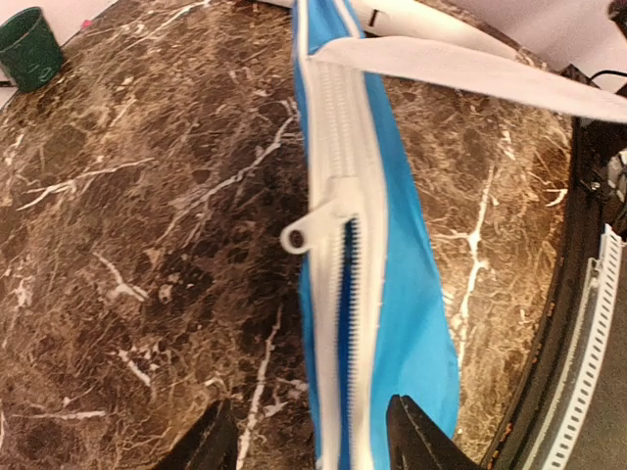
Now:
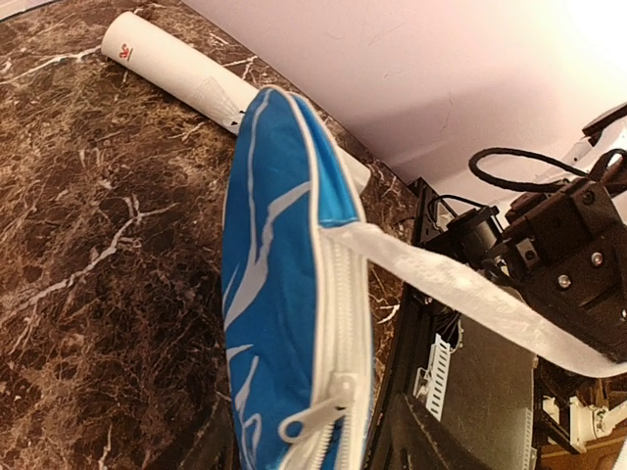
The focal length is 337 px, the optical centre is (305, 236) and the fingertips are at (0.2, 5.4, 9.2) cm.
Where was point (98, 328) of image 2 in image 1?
[269, 213]
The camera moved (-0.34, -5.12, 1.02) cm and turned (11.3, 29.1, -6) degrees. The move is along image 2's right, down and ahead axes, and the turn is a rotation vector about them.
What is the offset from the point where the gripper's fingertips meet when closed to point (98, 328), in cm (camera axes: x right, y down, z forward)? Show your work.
Same point in image 1: (269, 213)
Lens distortion: too large to triangulate
Depth: about 23.1 cm
Right of the camera: about -16.8 cm
Down from the camera: about 7.5 cm
Offset = (right, down, depth) - fingertips = (-16.8, 7.5, 23.1) - (0.2, 5.4, 9.2) = (-17.0, 2.1, 13.9) cm
Would the fingertips close on that exact spot? no
